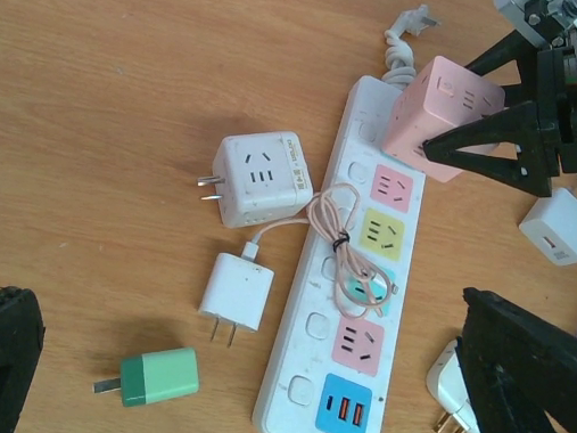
(1) Does the white cube adapter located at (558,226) fail to be nearer the lens than the metal prong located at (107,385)?
Solution: yes
(2) Which side edge of the image is the metal prong not nearer to than the white cube adapter, right or left?
Solution: right
(3) Considering only the white cube adapter and the metal prong, is the metal prong in the foreground or the background?
Solution: the foreground
(4) Imagine looking back at the camera from the far side of the scene. Would the white cube adapter be on your right or left compared to the white power strip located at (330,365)?
Solution: left
(5) If the image is turned a quarter turn counterclockwise, does the white cube socket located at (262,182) end up lower or higher than the metal prong?
Solution: higher
